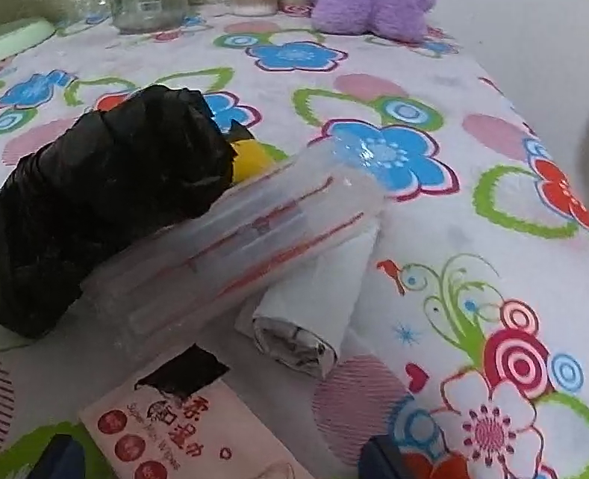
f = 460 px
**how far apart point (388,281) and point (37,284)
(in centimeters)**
Approximately 12.3 cm

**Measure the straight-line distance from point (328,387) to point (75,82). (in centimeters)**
Approximately 32.5 cm

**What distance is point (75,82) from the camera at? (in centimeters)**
Approximately 33.3 cm

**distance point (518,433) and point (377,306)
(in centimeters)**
Approximately 6.7 cm

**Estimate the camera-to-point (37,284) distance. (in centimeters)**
Approximately 12.5 cm

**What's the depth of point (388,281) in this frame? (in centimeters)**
Approximately 17.1 cm

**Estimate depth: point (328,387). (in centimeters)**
Approximately 13.5 cm

